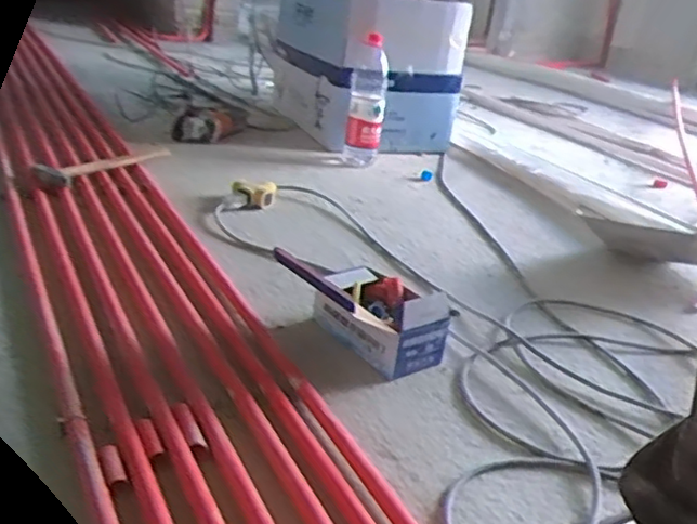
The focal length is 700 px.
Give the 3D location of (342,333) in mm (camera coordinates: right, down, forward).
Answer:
(-8, 101, 984)

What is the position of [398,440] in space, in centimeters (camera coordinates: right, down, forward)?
(5.8, 20.5, 80.5)

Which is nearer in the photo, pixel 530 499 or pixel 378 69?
pixel 530 499

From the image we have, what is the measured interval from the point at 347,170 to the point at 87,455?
1.13 m

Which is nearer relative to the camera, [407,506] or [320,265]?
[407,506]

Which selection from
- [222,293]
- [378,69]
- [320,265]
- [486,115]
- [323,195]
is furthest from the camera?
[486,115]

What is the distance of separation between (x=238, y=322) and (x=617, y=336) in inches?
23.10

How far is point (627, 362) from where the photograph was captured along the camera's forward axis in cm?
103.8

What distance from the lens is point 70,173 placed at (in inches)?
56.03

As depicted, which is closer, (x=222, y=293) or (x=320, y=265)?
(x=222, y=293)

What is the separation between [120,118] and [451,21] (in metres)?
0.94

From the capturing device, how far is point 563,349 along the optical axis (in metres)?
1.04

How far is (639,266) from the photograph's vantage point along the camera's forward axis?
136.6cm

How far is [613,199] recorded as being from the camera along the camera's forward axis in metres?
1.63

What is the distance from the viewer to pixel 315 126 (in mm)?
1961

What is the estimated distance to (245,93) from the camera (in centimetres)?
242.7

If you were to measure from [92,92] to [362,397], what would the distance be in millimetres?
1621

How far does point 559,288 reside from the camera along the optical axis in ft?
4.14

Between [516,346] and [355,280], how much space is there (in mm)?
259

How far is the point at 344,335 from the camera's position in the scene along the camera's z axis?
980mm

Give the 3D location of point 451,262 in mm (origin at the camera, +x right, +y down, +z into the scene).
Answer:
(192, 1, 1297)

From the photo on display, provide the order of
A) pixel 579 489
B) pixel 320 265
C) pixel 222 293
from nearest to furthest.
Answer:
pixel 579 489 → pixel 222 293 → pixel 320 265

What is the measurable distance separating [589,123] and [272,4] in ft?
4.45
